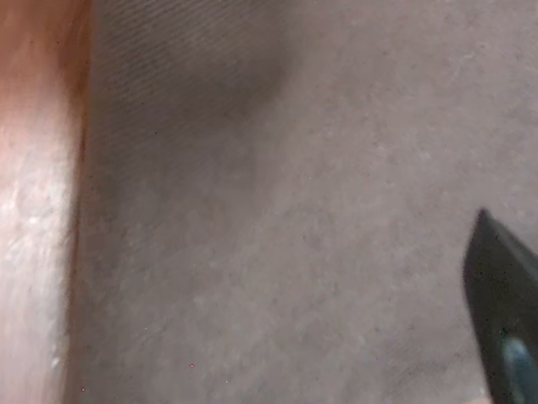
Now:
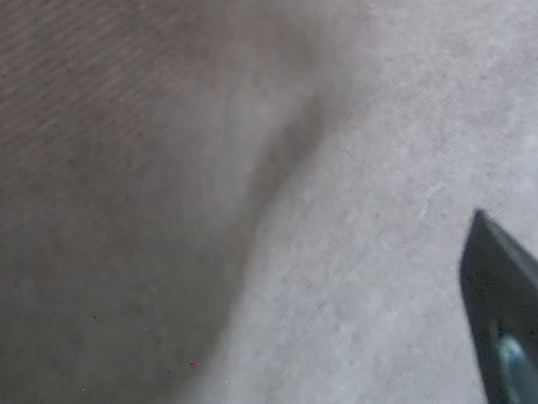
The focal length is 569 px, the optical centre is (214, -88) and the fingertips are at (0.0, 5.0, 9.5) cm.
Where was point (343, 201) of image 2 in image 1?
[380, 46]
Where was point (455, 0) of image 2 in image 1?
out of view
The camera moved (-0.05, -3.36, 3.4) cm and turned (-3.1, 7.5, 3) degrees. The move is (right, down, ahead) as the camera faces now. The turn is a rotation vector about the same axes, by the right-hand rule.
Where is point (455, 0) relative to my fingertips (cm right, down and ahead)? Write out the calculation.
Same point in image 1: out of view, so can't triangulate
Estimated depth ≈ 12.8 cm
Right of the camera ≈ 5.4 cm
Down from the camera ≈ 1.8 cm
From the fingertips = (right, down, depth) - fingertips = (5.4, 1.8, 12.8) - (0.0, 5.0, 9.5) = (5.4, -3.2, 3.3) cm
Between the fingers? no
